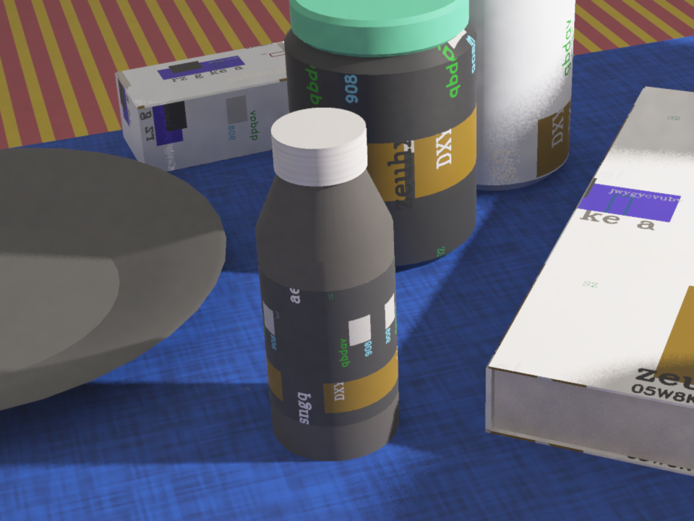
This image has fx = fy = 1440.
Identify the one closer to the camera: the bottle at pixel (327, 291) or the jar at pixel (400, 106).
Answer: The bottle is closer.
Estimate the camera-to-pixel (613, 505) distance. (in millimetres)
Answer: I'd say 468 millimetres.
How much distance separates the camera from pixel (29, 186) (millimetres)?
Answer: The depth is 655 millimetres.
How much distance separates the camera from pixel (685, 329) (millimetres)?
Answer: 503 millimetres from the camera.
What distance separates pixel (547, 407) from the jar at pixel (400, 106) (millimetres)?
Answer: Roughly 136 millimetres in a straight line.
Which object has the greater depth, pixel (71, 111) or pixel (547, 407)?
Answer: Pixel (71, 111).
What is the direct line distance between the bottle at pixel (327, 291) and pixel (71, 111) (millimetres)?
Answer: That's roughly 2104 millimetres.
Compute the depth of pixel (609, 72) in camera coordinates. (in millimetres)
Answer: 765 millimetres or so.
